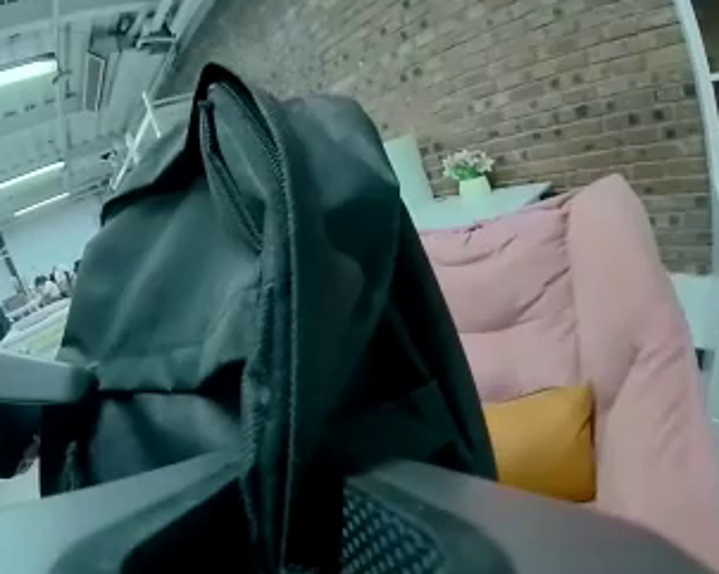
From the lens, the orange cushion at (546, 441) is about fifty-one centimetres away.
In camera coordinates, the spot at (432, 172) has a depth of one hundred sixty-nine centimetres.
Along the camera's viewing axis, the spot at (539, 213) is sixty-eight centimetres out.
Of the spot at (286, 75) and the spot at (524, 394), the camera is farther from the spot at (286, 75).
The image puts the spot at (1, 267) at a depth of three hundred nine centimetres.
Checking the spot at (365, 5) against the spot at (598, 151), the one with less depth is the spot at (598, 151).
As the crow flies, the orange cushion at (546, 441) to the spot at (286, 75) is two hundred twenty-six centimetres.
